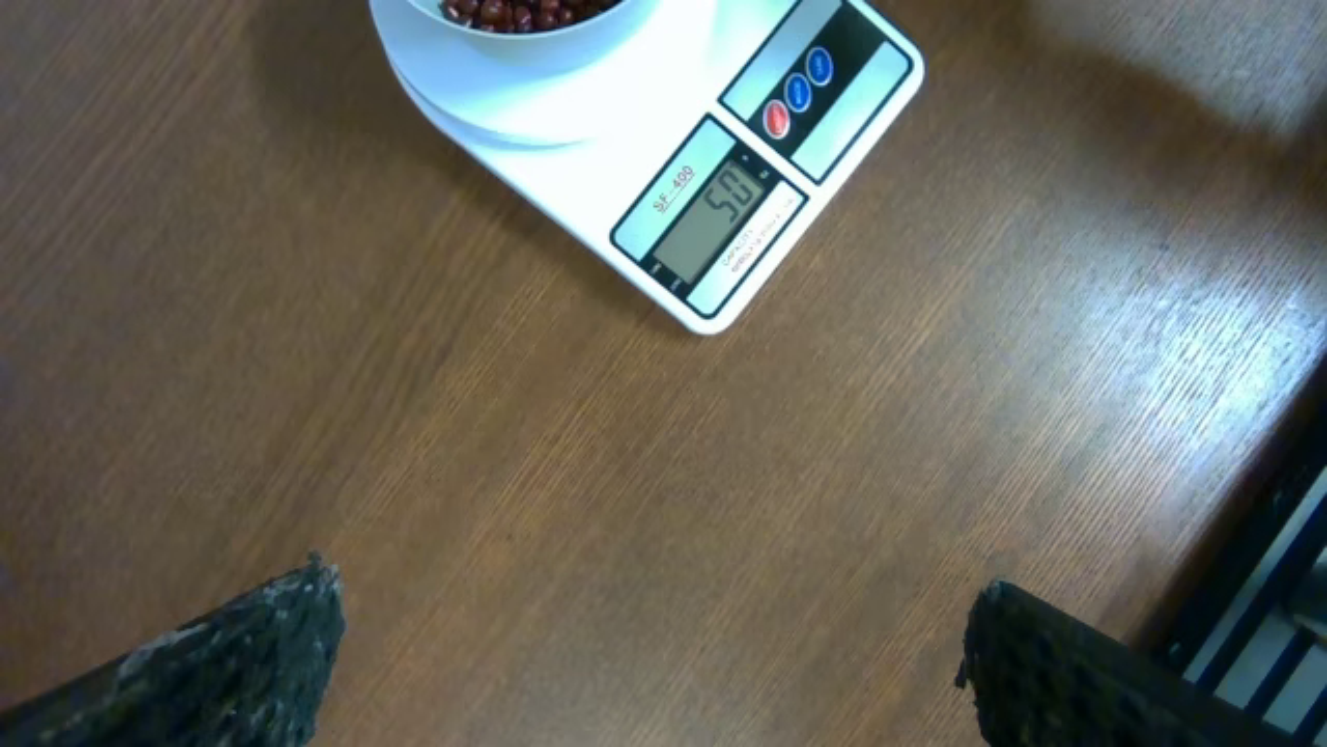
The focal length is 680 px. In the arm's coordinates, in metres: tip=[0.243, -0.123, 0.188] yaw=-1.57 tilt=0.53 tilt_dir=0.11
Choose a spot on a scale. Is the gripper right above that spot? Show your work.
Scale: pixel (685, 148)
Spot straight below the gripper: (690, 483)
Gap right in the image ≈ -0.002 m
Gap up in the image ≈ 0.140 m
Image right, in the arm's axes = (cos(yaw), sin(yaw)) = (cos(-1.57), sin(-1.57)) = (0.001, -1.000)
Image up, in the arm's axes = (-sin(yaw), cos(yaw)) = (1.000, 0.001)
Move = gap right · image right + gap up · image up = -0.002 · (0.001, -1.000) + 0.140 · (1.000, 0.001) = (0.140, 0.002) m
Goal = tip + move = (0.243, -0.123) + (0.140, 0.002) = (0.383, -0.121) m
Length of the move = √(0.140² + 0.002²) = 0.140 m
Lined up (within 0.02 m)? 0.140 ≥ 0.02, so no
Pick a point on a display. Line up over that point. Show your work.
Display: pixel (730, 196)
Spot straight below the gripper: (690, 483)
Gap right in the image ≈ 0.017 m
Gap up in the image ≈ 0.121 m
Image right, in the arm's axes = (cos(yaw), sin(yaw)) = (cos(-1.57), sin(-1.57)) = (0.001, -1.000)
Image up, in the arm's axes = (-sin(yaw), cos(yaw)) = (1.000, 0.001)
Move = gap right · image right + gap up · image up = 0.017 · (0.001, -1.000) + 0.121 · (1.000, 0.001) = (0.121, -0.017) m
Goal = tip + move = (0.243, -0.123) + (0.121, -0.017) = (0.364, -0.140) m
Length of the move = √(0.121² + (-0.017)²) = 0.122 m
Lined up to begin with (within 0.02 m)? 0.122 ≥ 0.02, so no
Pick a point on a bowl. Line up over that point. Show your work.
Bowl: pixel (560, 50)
Spot straight below the gripper: (690, 483)
Gap right in the image ≈ -0.045 m
Gap up in the image ≈ 0.158 m
Image right, in the arm's axes = (cos(yaw), sin(yaw)) = (cos(-1.57), sin(-1.57)) = (0.001, -1.000)
Image up, in the arm's axes = (-sin(yaw), cos(yaw)) = (1.000, 0.001)
Move = gap right · image right + gap up · image up = -0.045 · (0.001, -1.000) + 0.158 · (1.000, 0.001) = (0.158, 0.045) m
Goal = tip + move = (0.243, -0.123) + (0.158, 0.045) = (0.401, -0.078) m
Length of the move = √(0.158² + 0.045²) = 0.164 m
Lined up to begin with (within 0.02 m)? 0.164 ≥ 0.02, so no
